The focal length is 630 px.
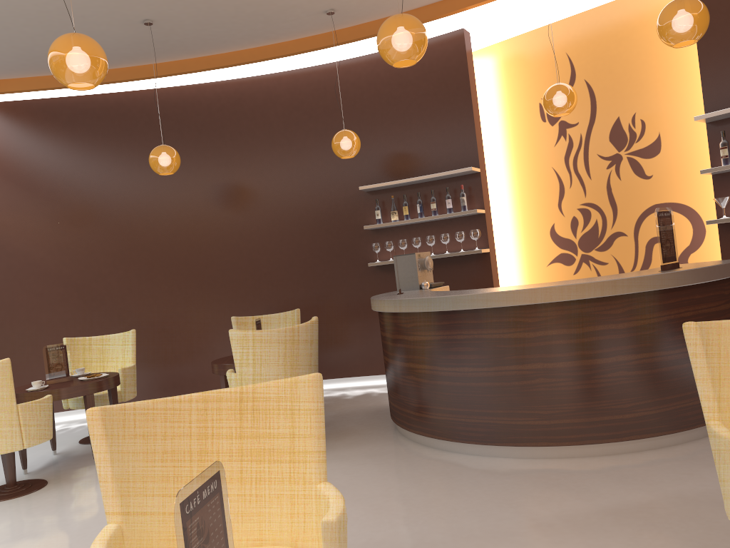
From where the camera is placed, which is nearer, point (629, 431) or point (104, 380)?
point (629, 431)

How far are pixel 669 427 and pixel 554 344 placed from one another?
2.90 ft

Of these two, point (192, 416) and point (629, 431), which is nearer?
point (192, 416)

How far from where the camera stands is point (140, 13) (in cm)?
598

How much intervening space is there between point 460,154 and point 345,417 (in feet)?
10.1

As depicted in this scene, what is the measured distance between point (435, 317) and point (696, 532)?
2.03 meters

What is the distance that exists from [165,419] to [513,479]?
2378 millimetres

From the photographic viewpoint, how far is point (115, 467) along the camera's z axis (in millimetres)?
1909

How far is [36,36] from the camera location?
6213 mm

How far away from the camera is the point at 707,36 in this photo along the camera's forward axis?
210 inches

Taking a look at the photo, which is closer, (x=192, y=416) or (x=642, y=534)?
(x=192, y=416)

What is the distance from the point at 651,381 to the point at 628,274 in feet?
2.37

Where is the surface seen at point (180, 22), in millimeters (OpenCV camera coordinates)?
(-1834, -2501, 6293)

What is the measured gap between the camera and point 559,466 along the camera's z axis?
3.88 meters

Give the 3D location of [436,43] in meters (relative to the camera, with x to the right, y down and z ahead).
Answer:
(0.79, -2.53, 6.96)

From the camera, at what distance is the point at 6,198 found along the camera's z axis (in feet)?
24.3

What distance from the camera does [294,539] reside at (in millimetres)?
2073

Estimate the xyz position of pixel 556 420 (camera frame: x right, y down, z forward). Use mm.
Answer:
(1207, 924, 3986)

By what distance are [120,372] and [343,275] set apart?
2681 mm

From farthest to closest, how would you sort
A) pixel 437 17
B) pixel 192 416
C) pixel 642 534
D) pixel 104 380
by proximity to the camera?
pixel 437 17 > pixel 104 380 > pixel 642 534 > pixel 192 416

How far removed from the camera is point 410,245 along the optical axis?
721 centimetres

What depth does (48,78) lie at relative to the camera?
7302mm

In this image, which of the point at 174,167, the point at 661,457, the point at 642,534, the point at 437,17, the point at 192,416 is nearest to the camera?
the point at 192,416
